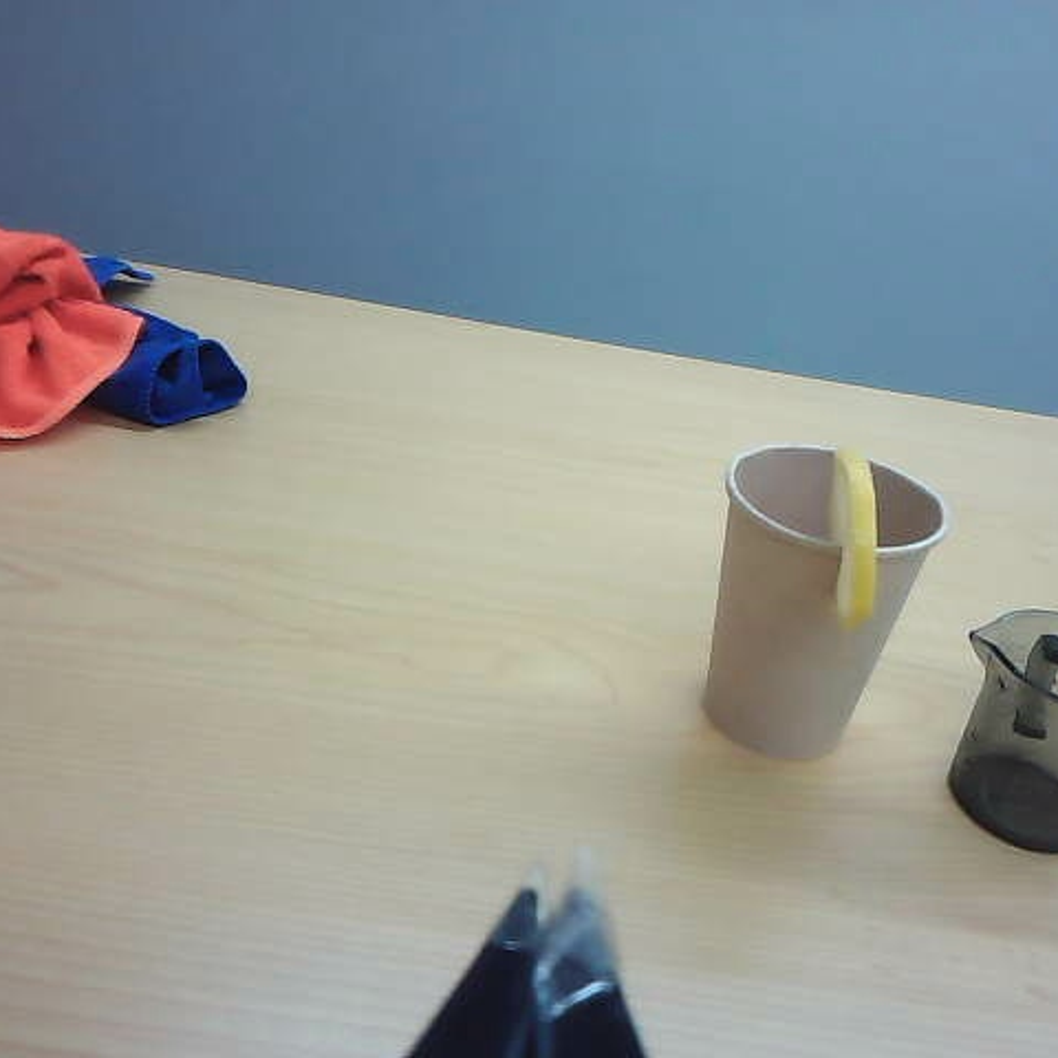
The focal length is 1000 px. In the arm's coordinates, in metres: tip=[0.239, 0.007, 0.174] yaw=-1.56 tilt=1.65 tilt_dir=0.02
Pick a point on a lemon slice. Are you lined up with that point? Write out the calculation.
Lemon slice: at (858, 536)
Where the gripper would land if lowered straight down: below the image
Offset right in the image: about 0.071 m
Offset up in the image: about 0.176 m
Image right, in the arm's axes = (cos(yaw), sin(yaw)) = (cos(-1.56), sin(-1.56)) = (0.011, -1.000)
Image up, in the arm's axes = (-sin(yaw), cos(yaw)) = (1.000, 0.011)
Move = offset right * image right + offset up * image up = 0.071 * (0.011, -1.000) + 0.176 * (1.000, 0.011) = (0.177, -0.069) m
New position = tip + move = (0.239, 0.007) + (0.177, -0.069) = (0.416, -0.062) m
Length of the move = sqrt(0.177^2 + (-0.069)^2) = 0.190 m
Lined up (within 0.02 m)? 0.190 >= 0.02, so no
